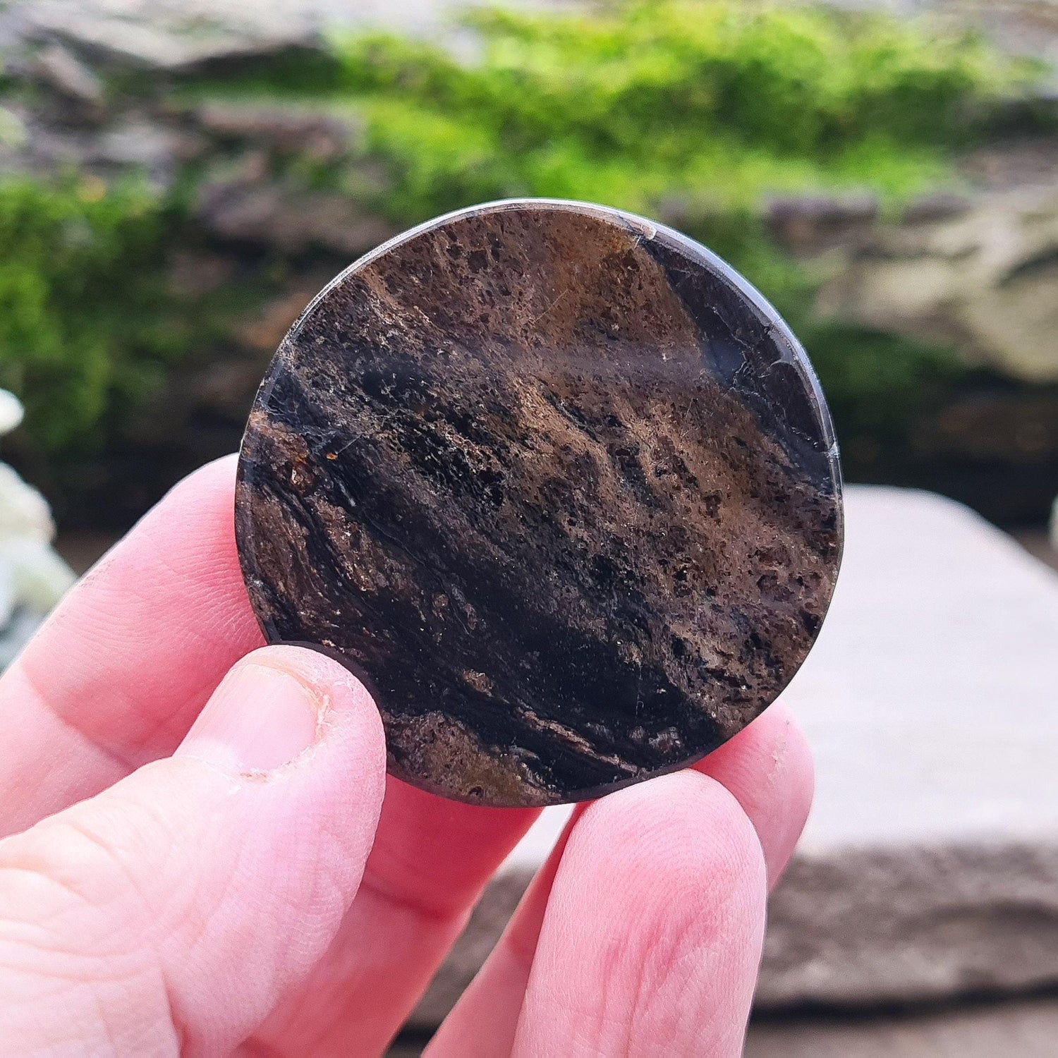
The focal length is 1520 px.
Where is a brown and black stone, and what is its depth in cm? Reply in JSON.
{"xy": [545, 501], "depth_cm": 12.7}
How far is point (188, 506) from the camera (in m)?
0.139
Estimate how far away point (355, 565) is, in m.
0.128
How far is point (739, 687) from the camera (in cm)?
12.8
